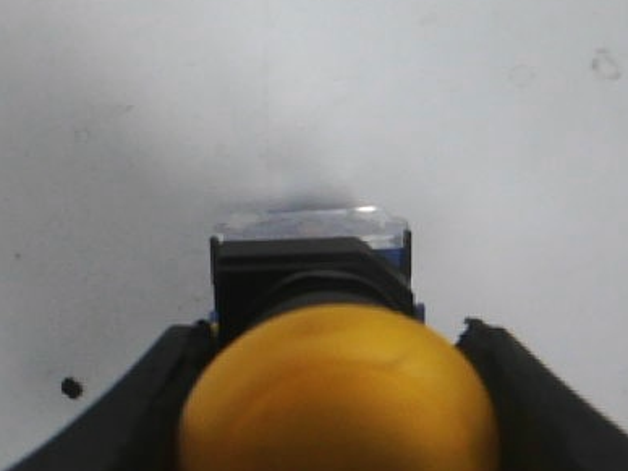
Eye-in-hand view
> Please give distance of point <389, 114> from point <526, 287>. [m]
0.059 meters
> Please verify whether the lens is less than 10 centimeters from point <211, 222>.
No
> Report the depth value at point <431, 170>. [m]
0.186 meters
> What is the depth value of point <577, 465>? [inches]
3.2 inches
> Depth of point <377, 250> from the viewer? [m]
0.144 meters
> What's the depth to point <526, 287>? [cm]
20.0 centimeters
